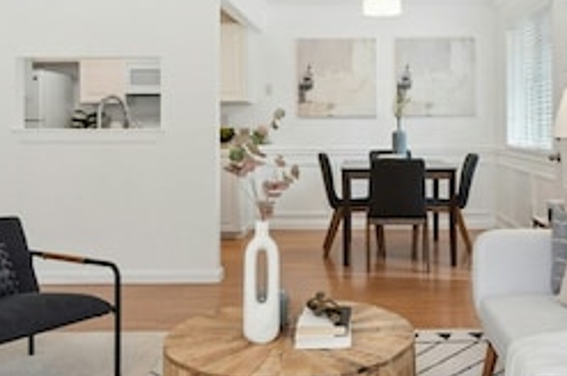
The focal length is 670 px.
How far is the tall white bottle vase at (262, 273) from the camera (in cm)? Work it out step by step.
Edges: (261, 218), (261, 344)
True size ≈ 40.4 cm
Apparent size = 344 − 218 = 126 px
Depth = focal length × true size / apparent size = 670 × 40.4 / 126 = 214.8 cm
